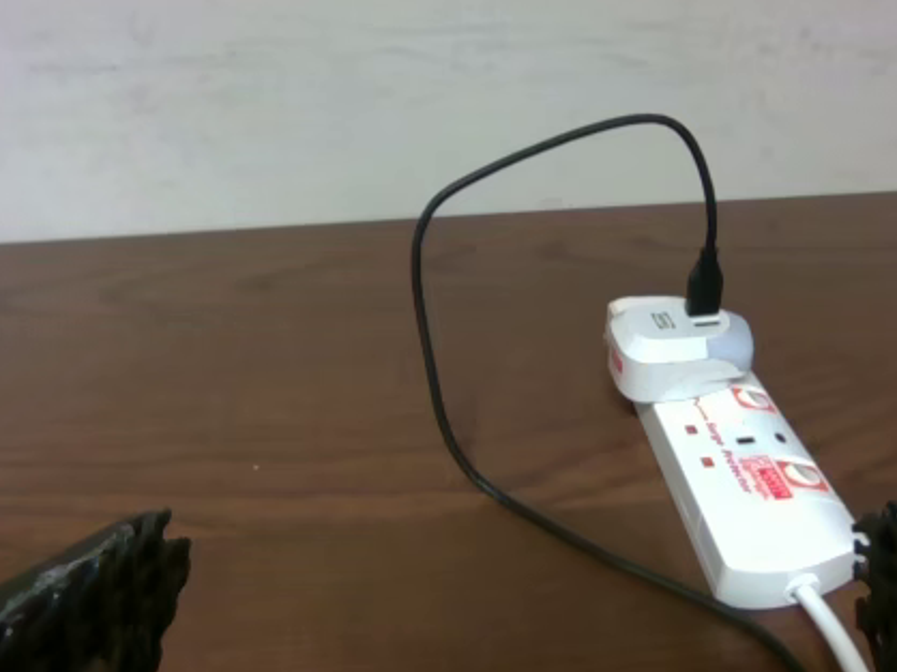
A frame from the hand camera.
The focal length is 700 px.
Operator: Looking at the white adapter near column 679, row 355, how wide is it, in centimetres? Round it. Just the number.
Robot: 5
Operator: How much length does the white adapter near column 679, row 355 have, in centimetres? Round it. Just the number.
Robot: 7
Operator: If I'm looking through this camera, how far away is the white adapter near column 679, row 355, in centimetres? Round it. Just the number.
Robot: 34
